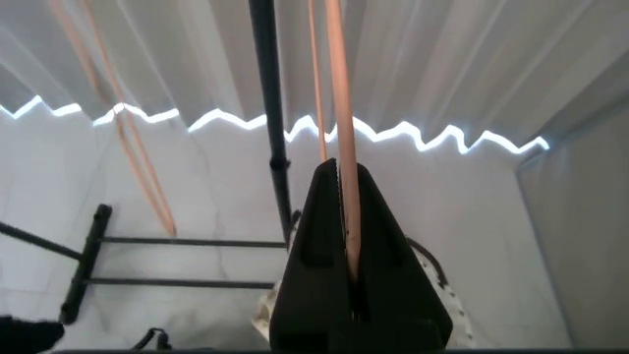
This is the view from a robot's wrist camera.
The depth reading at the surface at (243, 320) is 104.2 cm.
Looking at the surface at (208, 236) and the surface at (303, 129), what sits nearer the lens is the surface at (208, 236).
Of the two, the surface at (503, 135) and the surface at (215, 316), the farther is the surface at (503, 135).
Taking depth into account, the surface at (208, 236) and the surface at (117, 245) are 32.1 cm apart.
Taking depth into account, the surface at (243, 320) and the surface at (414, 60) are 100.5 cm apart.
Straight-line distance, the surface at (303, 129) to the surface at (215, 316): 78.1 cm.
